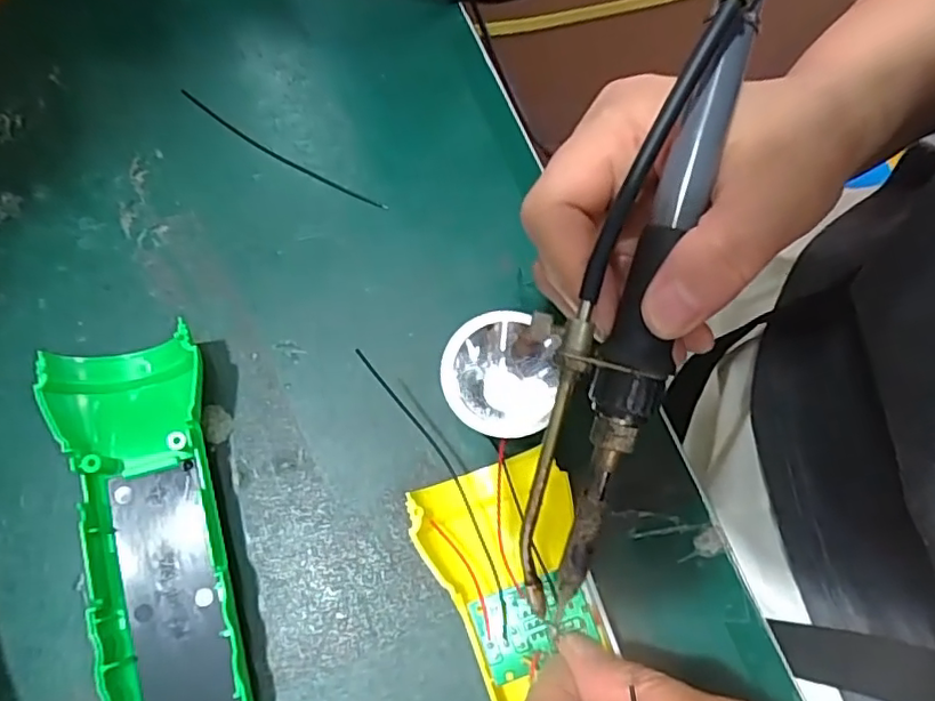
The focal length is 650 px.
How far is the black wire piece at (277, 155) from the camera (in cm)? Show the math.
Edge pixels: (180, 92), (380, 208)
True span: about 9.8 cm
Apparent span = sqrt((380 - 180)^2 + (208 - 92)^2) = 231 px
Distance = focal length * true span / apparent span = 650 * 9.8 / 231 = 27.6 cm
